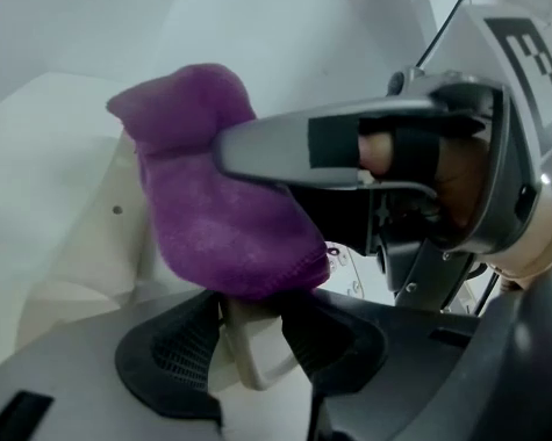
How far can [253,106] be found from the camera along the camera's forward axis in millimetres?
578

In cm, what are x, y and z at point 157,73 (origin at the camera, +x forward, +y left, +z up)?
(24.0, 24.1, 30.7)

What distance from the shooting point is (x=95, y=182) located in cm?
10.5

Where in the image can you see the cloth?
(212,200)

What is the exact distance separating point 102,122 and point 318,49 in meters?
0.73

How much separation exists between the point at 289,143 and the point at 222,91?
5.6cm

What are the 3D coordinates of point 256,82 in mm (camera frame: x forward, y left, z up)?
(505, 58, 484)

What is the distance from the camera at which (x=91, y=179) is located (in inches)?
4.04

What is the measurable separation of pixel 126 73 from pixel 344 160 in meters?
0.44

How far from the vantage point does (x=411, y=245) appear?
0.294 ft

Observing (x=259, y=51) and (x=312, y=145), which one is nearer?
(x=312, y=145)

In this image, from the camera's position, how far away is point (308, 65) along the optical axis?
0.52m

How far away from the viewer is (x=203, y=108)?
83mm

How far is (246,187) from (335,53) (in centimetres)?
80.5

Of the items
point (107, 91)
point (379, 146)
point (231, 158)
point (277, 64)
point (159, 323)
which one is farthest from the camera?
point (277, 64)

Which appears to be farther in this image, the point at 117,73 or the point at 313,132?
the point at 117,73

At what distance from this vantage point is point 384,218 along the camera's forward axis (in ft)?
0.40

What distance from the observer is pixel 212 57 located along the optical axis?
373 mm
